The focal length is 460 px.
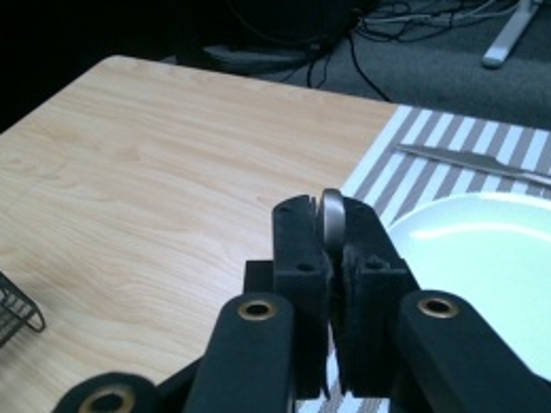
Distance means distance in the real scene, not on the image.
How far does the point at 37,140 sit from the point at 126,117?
124 mm

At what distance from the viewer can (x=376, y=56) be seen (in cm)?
177.7

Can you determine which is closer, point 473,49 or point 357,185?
point 357,185

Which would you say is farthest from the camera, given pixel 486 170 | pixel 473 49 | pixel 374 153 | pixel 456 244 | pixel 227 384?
pixel 473 49

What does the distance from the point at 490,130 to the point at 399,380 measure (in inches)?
17.28

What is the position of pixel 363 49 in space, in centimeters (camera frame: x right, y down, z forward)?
(35.0, -62.4, 181.7)

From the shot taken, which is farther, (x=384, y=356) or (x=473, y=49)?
(x=473, y=49)

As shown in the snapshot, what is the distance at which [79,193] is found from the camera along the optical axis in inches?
20.34

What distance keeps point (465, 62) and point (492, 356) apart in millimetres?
1783

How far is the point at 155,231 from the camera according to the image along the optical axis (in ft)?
1.480

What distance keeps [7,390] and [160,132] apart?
0.319 meters

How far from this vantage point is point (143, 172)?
1.704ft

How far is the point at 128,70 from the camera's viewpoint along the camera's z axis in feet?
2.280

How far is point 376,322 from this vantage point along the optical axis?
0.077m

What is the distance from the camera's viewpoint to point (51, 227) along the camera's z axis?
487mm

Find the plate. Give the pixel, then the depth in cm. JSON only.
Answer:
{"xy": [543, 286], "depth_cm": 32.9}

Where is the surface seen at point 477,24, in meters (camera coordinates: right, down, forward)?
(0.795, -0.717, 1.783)

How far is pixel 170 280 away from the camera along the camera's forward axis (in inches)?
16.03
